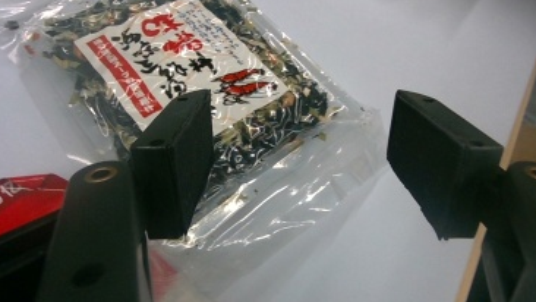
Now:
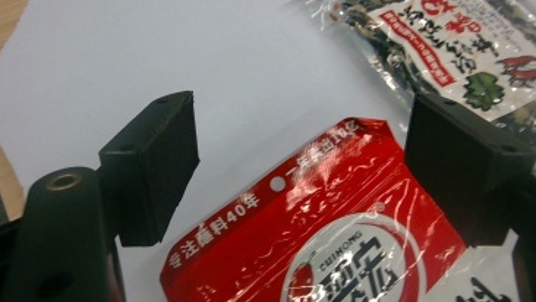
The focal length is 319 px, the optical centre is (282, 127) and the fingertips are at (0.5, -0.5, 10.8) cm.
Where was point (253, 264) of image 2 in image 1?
out of view
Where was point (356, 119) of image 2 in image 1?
[12, 179]
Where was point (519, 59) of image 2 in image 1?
[238, 74]
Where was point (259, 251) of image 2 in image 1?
out of view
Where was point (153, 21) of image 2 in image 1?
out of view
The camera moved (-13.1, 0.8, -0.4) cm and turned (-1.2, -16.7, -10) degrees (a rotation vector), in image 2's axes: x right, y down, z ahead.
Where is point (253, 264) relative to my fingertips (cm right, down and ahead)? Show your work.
Same point in image 1: out of view, so can't triangulate
Depth by eye ≈ 16.0 cm
Right of the camera = (x - centre x) × depth / focal length = (253 - 282) × 16.0 / 319 = -1.5 cm
Down from the camera = (y - centre y) × depth / focal length = (264 - 127) × 16.0 / 319 = 6.9 cm
From the fingertips = (right, down, depth) - fingertips = (-1.5, 6.9, 16.0) - (0.5, -0.5, 10.8) = (-2.0, 7.4, 5.2) cm
If I closed now, would that point be between the fingertips? no
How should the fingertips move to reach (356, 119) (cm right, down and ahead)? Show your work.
Same point in image 1: (12, 179)
Lens distortion: small
Without the rotation = (12, 179) rotated by (1.2, 16.7, 10) degrees = (140, 132)
Parallax in x = 140 - 356 = -216 px
Pixels from centre = 140 - 282 = -142 px
Depth = (focal length × move right - pixels from centre × move ahead) / parallax = (319 × (-13.1) - (-142) × (-0.4)) / (-216) = (-4178.9 - 56.8) / (-216) = -4235.7 / (-216) = 19.6 cm
Right of the camera = (x - centre x) × depth / focal length = (356 - 282) × 19.6 / 319 = 4.5 cm
Down from the camera = (y - centre y) × depth / focal length = (119 - 127) × 19.6 / 319 = -0.5 cm
From the fingertips = (right, down, depth) - fingertips = (4.5, -0.5, 19.6) - (0.5, -0.5, 10.8) = (4.0, 0.0, 8.8) cm
If I closed now, would that point be between the fingertips? no
